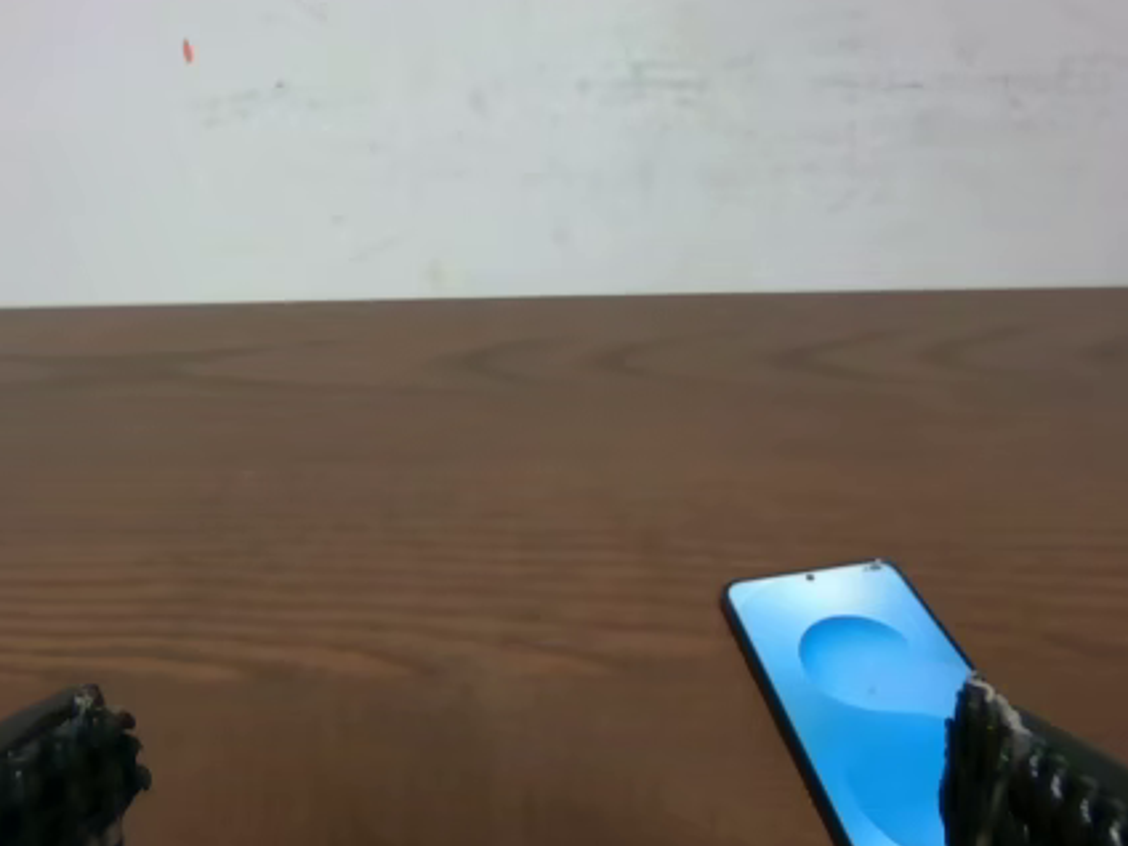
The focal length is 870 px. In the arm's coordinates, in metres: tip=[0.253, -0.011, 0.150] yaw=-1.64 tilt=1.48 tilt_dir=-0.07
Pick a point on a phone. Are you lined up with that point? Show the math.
Phone: at (852, 701)
Where the gripper would land if it went straight down: below the image
Gap right in the image ≈ 0.102 m
Gap up in the image ≈ 0.141 m
Image right, in the arm's axes = (cos(yaw), sin(yaw)) = (cos(-1.64), sin(-1.64)) = (-0.069, -0.998)
Image up, in the arm's axes = (-sin(yaw), cos(yaw)) = (0.998, -0.069)
Move = gap right × image right + gap up × image up = 0.102 × (-0.069, -0.998) + 0.141 × (0.998, -0.069) = (0.134, -0.112) m
Goal = tip + move = (0.253, -0.011) + (0.134, -0.112) = (0.387, -0.123) m
Length of the move = √(0.134² + (-0.112)²) = 0.175 m
Lined up (within 0.02 m)? 0.175 ≥ 0.02, so no
